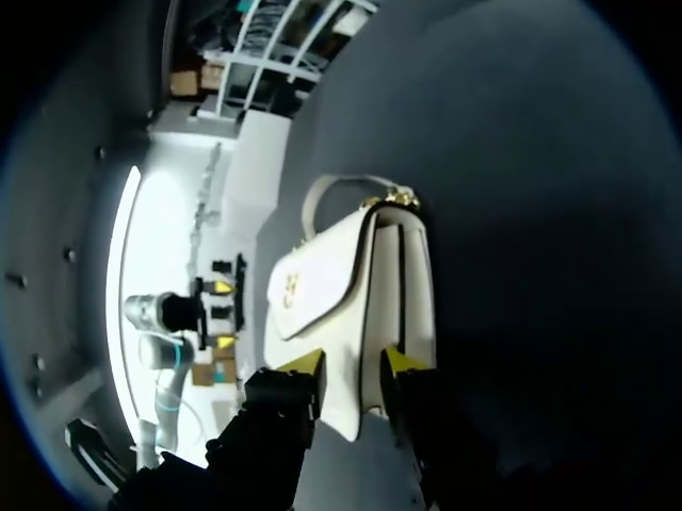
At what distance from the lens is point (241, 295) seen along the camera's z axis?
1.754m

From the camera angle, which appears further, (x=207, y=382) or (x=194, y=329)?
(x=207, y=382)

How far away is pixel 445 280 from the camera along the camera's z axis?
0.126 meters

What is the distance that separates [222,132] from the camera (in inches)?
98.79

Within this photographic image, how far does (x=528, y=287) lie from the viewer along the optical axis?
8.3 cm

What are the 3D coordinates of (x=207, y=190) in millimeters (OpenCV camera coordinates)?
(-1444, -741, 1832)

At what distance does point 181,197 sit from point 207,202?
946 mm

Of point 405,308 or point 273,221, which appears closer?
point 405,308

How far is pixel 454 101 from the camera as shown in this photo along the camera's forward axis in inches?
4.73

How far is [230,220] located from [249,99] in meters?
2.829

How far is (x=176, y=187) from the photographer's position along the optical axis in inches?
88.13

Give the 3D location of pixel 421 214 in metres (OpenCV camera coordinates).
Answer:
(0.047, -0.034, 0.147)

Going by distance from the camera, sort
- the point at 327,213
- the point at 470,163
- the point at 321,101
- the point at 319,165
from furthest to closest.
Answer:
the point at 321,101, the point at 319,165, the point at 327,213, the point at 470,163

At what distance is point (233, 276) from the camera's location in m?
1.819

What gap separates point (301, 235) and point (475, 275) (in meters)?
0.288

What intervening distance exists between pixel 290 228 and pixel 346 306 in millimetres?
313

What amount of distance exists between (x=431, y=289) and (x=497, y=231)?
53 millimetres

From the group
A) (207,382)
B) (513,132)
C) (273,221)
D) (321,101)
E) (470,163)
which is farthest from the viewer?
(207,382)

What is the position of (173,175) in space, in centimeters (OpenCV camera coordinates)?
(-247.9, -123.6, 221.7)

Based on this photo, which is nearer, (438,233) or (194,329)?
(438,233)

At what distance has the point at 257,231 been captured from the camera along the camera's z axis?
0.742 metres

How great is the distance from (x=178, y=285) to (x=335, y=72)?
2.818m

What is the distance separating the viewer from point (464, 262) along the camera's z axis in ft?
0.383
